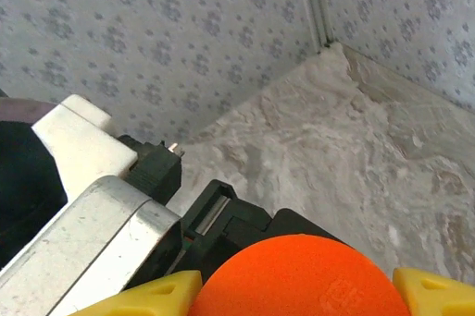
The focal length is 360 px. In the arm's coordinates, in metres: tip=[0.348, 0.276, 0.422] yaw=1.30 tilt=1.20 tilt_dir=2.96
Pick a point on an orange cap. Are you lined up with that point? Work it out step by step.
Orange cap: pixel (299, 292)
Where the gripper would land, going straight down: (295, 289)
Gap right in the image ~ 0.005 m
Gap up in the image ~ -0.007 m
Image right, in the arm's axes = (cos(yaw), sin(yaw)) = (cos(1.30), sin(1.30)) = (0.267, 0.964)
Image up, in the arm's axes = (-sin(yaw), cos(yaw)) = (-0.964, 0.267)
Move = gap right * image right + gap up * image up = 0.005 * (0.267, 0.964) + (-0.007) * (-0.964, 0.267) = (0.008, 0.003) m
Goal = tip + move = (0.348, 0.276) + (0.008, 0.003) = (0.356, 0.279) m
Length of the move = sqrt(0.008**2 + 0.003**2) = 0.009 m
Lined up (within 0.02 m)? 0.009 < 0.02, so yes
